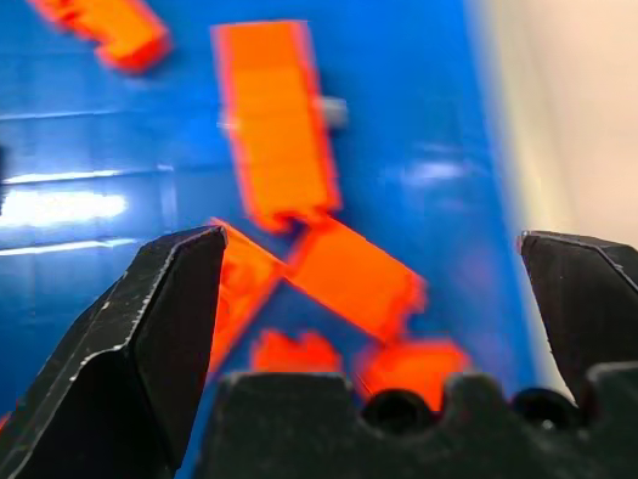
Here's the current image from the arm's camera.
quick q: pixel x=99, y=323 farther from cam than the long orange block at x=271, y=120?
no
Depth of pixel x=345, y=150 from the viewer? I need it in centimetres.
around 18.4 cm
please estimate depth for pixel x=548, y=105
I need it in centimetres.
around 19.0 cm
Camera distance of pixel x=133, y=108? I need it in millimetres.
around 178 mm
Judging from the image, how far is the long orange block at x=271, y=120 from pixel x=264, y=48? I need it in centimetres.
around 2.6 cm
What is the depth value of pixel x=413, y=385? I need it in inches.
around 5.8 in
